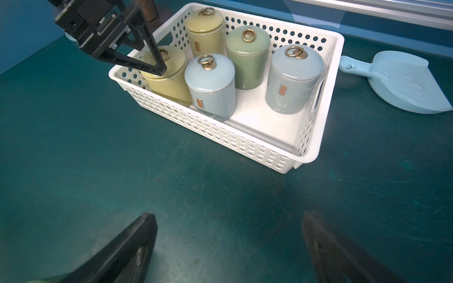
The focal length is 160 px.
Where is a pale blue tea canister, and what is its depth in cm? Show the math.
Position in the image: (210, 71)
Edges: (189, 88), (234, 87)
Span in the image = sqrt((234 - 189)^2 + (88 - 87)^2) = 45 px
Physical span: about 7.2 cm
Depth = focal length * physical span / span in the image = 160 * 7.2 / 45 = 25.6 cm
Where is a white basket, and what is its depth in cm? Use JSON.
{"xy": [279, 139], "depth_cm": 29.1}
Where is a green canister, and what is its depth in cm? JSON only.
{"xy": [247, 39], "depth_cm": 27.8}
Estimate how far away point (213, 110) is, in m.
0.272
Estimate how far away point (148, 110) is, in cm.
33.5
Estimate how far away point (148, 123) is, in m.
0.321
